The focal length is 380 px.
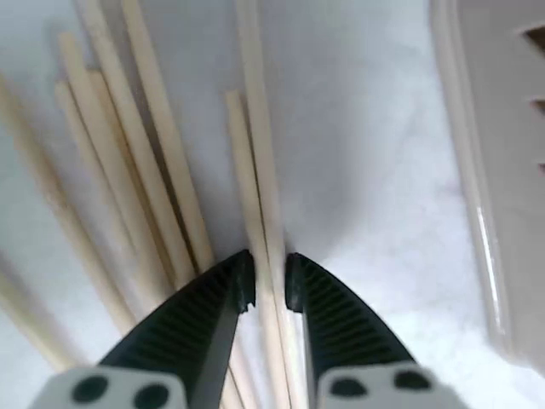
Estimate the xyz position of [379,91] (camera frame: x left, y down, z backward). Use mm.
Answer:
(-32, -36, -122)

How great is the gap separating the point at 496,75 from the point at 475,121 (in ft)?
0.052

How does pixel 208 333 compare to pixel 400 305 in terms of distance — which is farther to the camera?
pixel 400 305

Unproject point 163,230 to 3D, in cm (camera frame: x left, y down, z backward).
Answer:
(3.7, 0.8, -12.2)

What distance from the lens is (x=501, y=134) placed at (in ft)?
0.401

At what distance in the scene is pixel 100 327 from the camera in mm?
129

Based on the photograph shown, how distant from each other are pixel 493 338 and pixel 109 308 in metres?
0.144

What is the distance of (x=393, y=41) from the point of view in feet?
0.388

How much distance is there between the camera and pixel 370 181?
0.424 ft

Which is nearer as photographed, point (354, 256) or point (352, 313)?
point (352, 313)

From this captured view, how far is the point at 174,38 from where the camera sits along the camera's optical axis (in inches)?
4.37

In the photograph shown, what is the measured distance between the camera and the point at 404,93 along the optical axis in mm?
123

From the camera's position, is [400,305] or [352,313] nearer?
[352,313]

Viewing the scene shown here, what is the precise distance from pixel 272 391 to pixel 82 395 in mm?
91

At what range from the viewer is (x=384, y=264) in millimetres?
138

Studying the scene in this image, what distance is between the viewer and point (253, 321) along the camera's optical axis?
0.139m

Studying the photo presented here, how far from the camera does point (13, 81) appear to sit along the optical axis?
0.348ft

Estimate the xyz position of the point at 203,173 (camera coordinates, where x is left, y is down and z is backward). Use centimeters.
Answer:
(2.4, -1.0, -12.1)

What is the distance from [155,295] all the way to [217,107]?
2.53 inches

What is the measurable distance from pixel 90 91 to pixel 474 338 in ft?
0.526

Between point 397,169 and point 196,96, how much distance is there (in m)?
0.069
